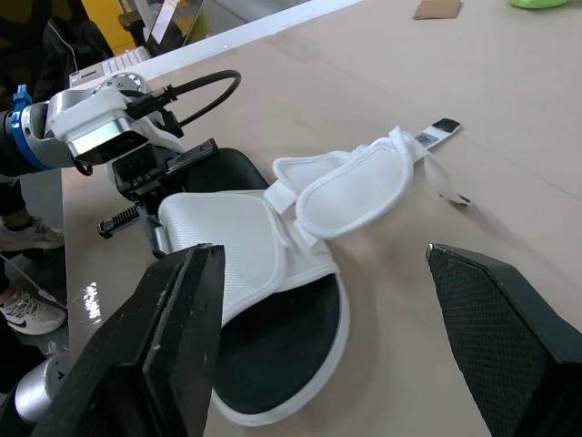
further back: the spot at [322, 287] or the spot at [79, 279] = the spot at [79, 279]
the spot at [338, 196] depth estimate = 204 millimetres
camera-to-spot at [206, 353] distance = 75 millimetres
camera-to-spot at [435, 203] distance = 283 millimetres
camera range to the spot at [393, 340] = 208 millimetres
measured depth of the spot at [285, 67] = 532 millimetres
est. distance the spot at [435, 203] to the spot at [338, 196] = 117 millimetres
